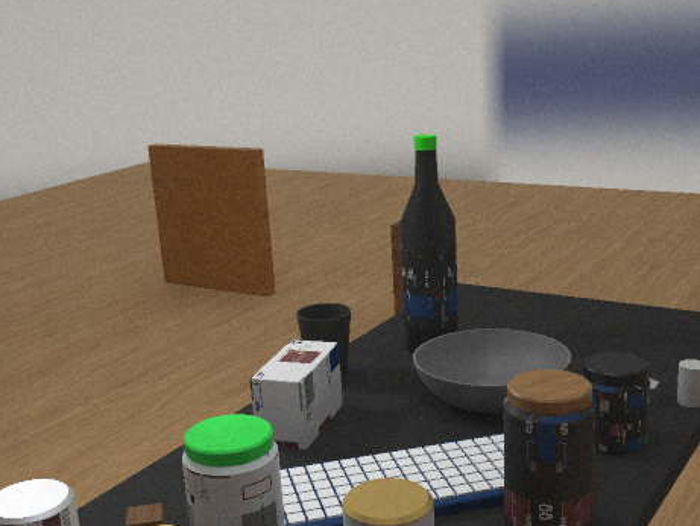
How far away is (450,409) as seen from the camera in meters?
1.21

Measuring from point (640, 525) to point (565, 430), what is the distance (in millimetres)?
168

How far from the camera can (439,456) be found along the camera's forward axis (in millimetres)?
1053

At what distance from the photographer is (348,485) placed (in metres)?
1.00

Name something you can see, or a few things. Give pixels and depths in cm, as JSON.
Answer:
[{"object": "block", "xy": [141, 525], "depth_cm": 91.9}, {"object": "jar", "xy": [618, 400], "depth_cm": 104.7}, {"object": "bowl", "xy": [485, 365], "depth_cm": 129.4}]

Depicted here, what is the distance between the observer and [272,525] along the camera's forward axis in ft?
2.75

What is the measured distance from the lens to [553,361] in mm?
1245

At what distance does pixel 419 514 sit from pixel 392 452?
30.4 cm

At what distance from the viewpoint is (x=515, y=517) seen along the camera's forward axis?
0.91m

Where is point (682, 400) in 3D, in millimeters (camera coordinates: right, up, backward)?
(398, -165, -1181)

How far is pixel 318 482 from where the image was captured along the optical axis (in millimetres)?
1013

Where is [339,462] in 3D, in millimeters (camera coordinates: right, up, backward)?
(-11, -217, -1059)

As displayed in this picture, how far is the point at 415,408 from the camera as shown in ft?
4.00
